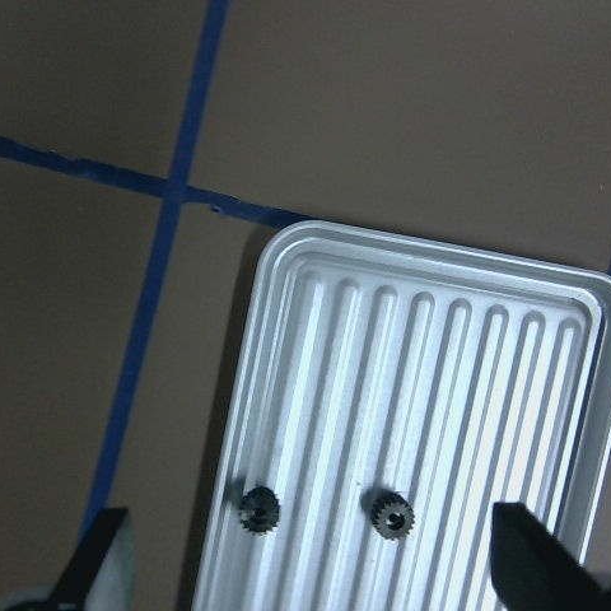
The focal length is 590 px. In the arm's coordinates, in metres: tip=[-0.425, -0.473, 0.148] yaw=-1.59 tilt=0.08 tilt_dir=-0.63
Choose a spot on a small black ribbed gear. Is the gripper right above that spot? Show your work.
Small black ribbed gear: pixel (259, 508)
Where the gripper would land: (274, 410)
Offset right in the picture ≈ -0.008 m
Offset up in the picture ≈ -0.049 m
Picture right, in the arm's axes = (cos(yaw), sin(yaw)) = (cos(-1.59), sin(-1.59)) = (-0.019, -1.000)
Picture up, in the arm's axes = (-sin(yaw), cos(yaw)) = (1.000, -0.019)
Move = offset right × picture right + offset up × picture up = -0.008 × (-0.019, -1.000) + (-0.049) × (1.000, -0.019) = (-0.049, 0.009) m
Target = tip + move = (-0.425, -0.473) + (-0.049, 0.009) = (-0.474, -0.464) m
Distance to move = √((-0.049)² + 0.009²) = 0.050 m
Lined up (within 0.02 m)? 0.050 ≥ 0.02, so no
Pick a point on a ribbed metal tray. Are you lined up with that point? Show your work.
Ribbed metal tray: pixel (446, 376)
Where the gripper would land: (274, 410)
Offset right in the picture ≈ 0.092 m
Offset up in the picture ≈ 0.017 m
Picture right, in the arm's axes = (cos(yaw), sin(yaw)) = (cos(-1.59), sin(-1.59)) = (-0.019, -1.000)
Picture up, in the arm's axes = (-sin(yaw), cos(yaw)) = (1.000, -0.019)
Move = offset right × picture right + offset up × picture up = 0.092 × (-0.019, -1.000) + 0.017 × (1.000, -0.019) = (0.015, -0.092) m
Target = tip + move = (-0.425, -0.473) + (0.015, -0.092) = (-0.410, -0.565) m
Distance to move = √(0.015² + (-0.092)²) = 0.093 m
Lined up (within 0.02 m)? 0.093 ≥ 0.02, so no
